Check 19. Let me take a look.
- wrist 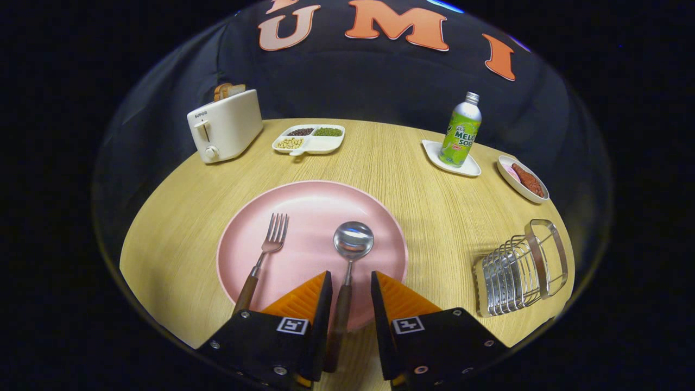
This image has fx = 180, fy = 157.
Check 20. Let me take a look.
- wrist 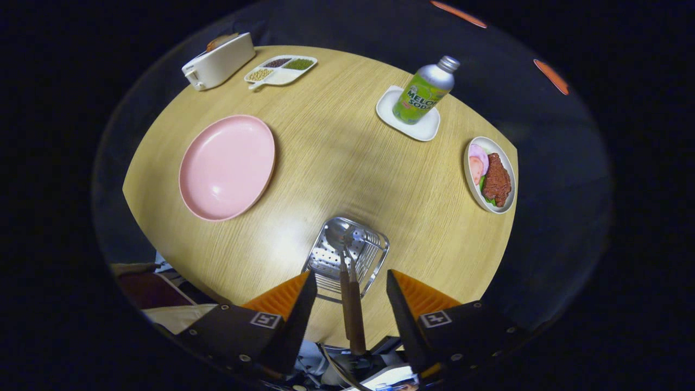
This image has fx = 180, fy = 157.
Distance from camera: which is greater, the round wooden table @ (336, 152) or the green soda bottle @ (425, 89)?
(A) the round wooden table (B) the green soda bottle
A
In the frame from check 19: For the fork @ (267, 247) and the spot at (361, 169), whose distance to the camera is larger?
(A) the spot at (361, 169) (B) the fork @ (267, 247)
A
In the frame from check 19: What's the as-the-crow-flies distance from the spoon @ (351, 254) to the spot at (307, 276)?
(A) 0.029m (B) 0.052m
B
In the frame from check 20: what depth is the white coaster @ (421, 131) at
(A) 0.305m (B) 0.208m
A
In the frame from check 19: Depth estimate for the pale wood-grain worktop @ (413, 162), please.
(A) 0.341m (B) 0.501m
A
